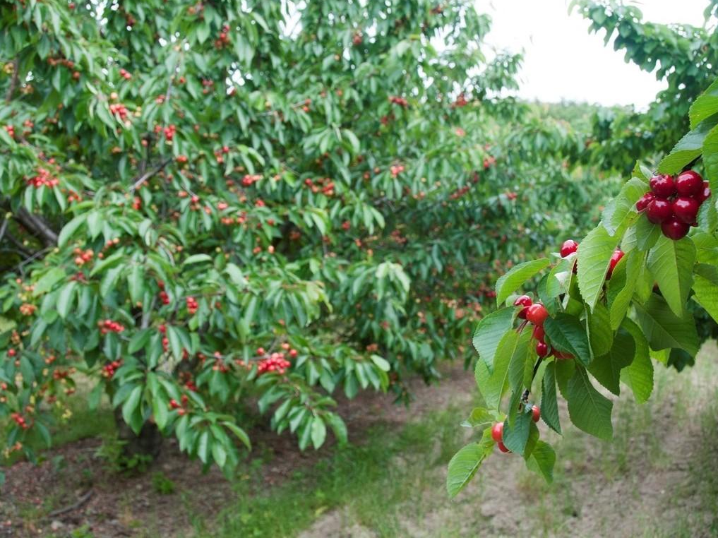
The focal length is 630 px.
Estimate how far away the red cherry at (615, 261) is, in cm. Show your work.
Endpoints: (623, 250), (605, 279)
True span ≈ 4.2 cm
Span in the image = √((623 - 605)² + (279 - 250)²) = 34 px
Depth = focal length · true span / span in the image = 630 · 4.2 / 34 = 77.8 cm
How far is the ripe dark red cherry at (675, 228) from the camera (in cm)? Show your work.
Endpoints: (661, 223), (685, 236)
True span ≈ 2.9 cm
Span in the image = √((685 - 661)² + (236 - 223)²) = 27 px
Depth = focal length · true span / span in the image = 630 · 2.9 / 27 = 67.7 cm
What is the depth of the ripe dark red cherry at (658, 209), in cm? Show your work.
Endpoints: (645, 211), (672, 211)
True span ≈ 2.9 cm
Span in the image = 672 - 645 = 27 px
Depth = focal length · true span / span in the image = 630 · 2.9 / 27 = 67.7 cm
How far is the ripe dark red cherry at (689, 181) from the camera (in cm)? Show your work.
Endpoints: (675, 183), (703, 183)
True span ≈ 3.0 cm
Span in the image = 703 - 675 = 28 px
Depth = focal length · true span / span in the image = 630 · 3.0 / 28 = 67.5 cm
